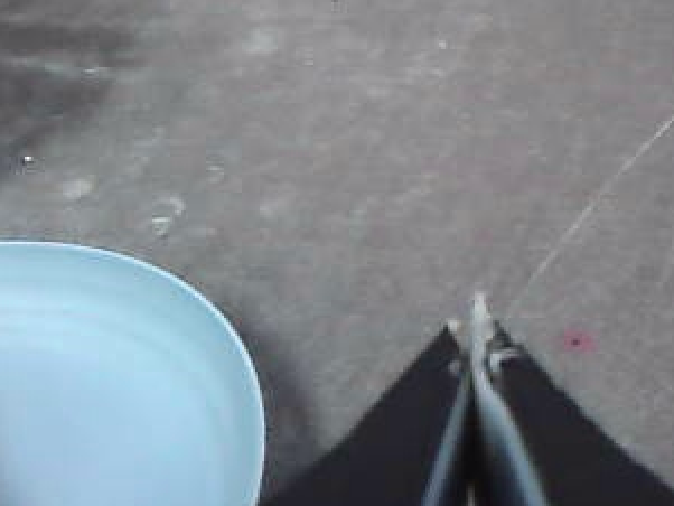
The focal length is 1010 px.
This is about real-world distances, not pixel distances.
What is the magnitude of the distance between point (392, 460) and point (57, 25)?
1.520ft

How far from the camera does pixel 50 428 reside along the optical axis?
11.74 inches

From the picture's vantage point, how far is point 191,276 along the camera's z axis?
350 mm

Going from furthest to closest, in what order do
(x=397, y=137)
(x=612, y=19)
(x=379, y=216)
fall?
(x=612, y=19), (x=397, y=137), (x=379, y=216)

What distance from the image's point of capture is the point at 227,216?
1.225ft

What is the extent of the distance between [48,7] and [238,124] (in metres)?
0.170

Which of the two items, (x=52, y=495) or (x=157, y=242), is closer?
(x=52, y=495)

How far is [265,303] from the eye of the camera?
0.333m

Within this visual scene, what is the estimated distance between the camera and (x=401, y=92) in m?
0.426

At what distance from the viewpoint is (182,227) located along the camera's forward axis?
14.60 inches

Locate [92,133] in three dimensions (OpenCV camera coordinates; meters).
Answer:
(-0.099, -0.050, 0.429)

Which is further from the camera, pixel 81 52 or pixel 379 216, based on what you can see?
pixel 81 52

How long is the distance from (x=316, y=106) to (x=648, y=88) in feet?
0.458

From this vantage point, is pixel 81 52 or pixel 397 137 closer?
pixel 397 137

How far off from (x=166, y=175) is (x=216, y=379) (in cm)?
12.7

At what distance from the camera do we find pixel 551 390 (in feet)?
0.347

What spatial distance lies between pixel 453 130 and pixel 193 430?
168 millimetres

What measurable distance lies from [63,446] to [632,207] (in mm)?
195

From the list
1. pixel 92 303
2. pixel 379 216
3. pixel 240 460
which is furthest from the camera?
pixel 379 216

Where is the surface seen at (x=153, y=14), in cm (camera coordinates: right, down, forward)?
(-9.2, -12.0, 51.5)

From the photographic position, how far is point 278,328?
324 millimetres

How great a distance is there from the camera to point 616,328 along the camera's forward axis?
0.301 meters

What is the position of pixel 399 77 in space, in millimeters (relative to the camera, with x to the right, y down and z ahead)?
(27, -77, 437)
